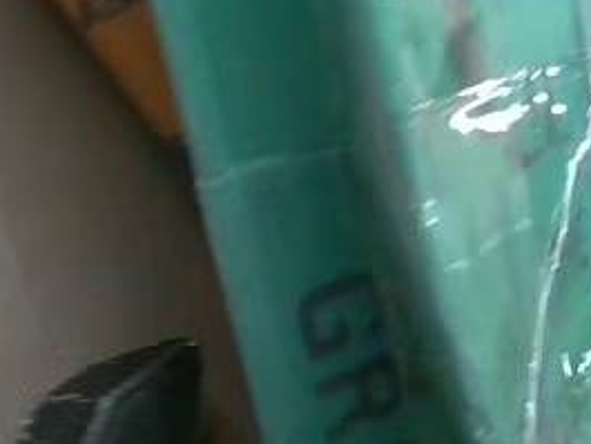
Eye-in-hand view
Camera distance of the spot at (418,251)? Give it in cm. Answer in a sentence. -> From where the picture was taken, the spot at (418,251) is about 7.2 cm away.
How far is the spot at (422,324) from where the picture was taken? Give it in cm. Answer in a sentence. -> As far as I can tell, the spot at (422,324) is 7.3 cm from the camera.
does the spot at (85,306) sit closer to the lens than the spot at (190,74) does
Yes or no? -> no
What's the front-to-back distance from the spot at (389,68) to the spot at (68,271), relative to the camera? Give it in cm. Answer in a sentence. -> Relative to the camera, the spot at (68,271) is deeper than the spot at (389,68) by 4.1 cm.
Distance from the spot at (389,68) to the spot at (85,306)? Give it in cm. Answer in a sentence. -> The segment joining the spot at (85,306) and the spot at (389,68) has a length of 5.8 cm.
